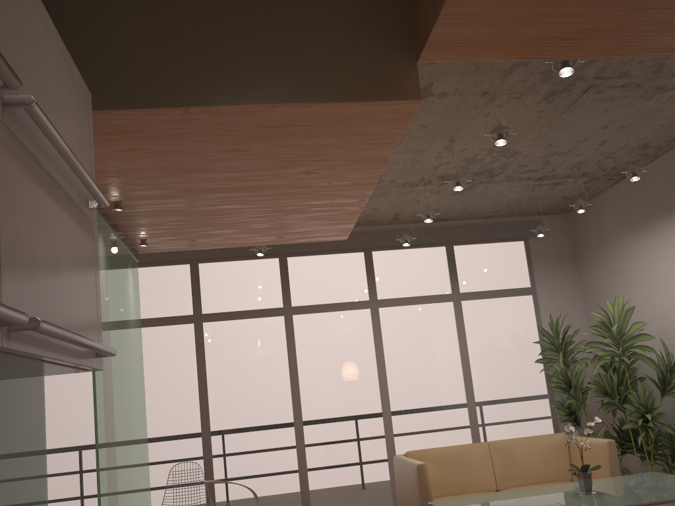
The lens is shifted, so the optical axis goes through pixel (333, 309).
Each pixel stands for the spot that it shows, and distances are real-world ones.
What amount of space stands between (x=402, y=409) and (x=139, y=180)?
4497 millimetres

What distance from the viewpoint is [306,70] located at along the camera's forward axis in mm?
2446

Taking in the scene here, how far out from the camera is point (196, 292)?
662 centimetres

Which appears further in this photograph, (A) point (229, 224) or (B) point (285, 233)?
(B) point (285, 233)

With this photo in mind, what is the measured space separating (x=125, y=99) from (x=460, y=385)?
5373mm

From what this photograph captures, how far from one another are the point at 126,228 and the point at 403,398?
3985 millimetres

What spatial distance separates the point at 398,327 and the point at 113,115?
16.1 feet

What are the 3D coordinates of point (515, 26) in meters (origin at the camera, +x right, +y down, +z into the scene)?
(0.73, -1.14, 2.33)

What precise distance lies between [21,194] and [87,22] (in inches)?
67.9

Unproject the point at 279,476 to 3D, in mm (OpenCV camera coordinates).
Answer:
(-591, 1845, 6417)

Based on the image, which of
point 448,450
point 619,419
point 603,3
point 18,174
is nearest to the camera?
point 18,174

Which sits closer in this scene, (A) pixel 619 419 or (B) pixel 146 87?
(B) pixel 146 87

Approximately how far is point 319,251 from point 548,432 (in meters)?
3.46

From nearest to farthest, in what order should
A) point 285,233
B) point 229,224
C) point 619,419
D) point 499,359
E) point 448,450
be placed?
point 229,224 → point 285,233 → point 448,450 → point 619,419 → point 499,359

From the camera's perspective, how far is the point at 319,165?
3078mm

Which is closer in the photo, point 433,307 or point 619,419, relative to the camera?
point 619,419

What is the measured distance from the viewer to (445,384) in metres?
6.83

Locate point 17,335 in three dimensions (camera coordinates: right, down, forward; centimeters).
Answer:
(-51, 4, 94)

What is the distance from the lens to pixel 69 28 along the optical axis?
234 centimetres

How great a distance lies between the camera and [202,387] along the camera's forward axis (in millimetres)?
6463

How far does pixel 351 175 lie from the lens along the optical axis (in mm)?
3263

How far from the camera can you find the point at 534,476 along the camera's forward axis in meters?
5.47

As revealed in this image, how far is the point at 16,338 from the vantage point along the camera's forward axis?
3.06 feet
